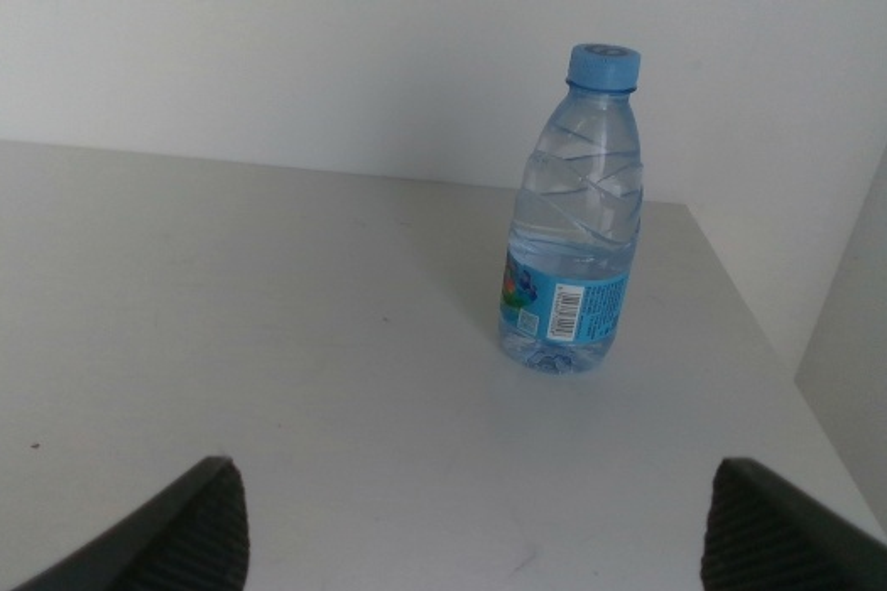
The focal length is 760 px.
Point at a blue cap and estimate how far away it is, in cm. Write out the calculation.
Pixel: (604, 65)
Opposite edges: (569, 62), (638, 73)
Size in the image = √((638 - 569)² + (73 - 62)²) = 70 px
True size ≈ 3.1 cm
Distance from the camera = focal length · true size / size in the image = 760 · 3.1 / 70 = 33.7 cm
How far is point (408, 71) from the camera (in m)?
0.592
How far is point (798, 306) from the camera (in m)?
0.695
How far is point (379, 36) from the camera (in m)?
0.578
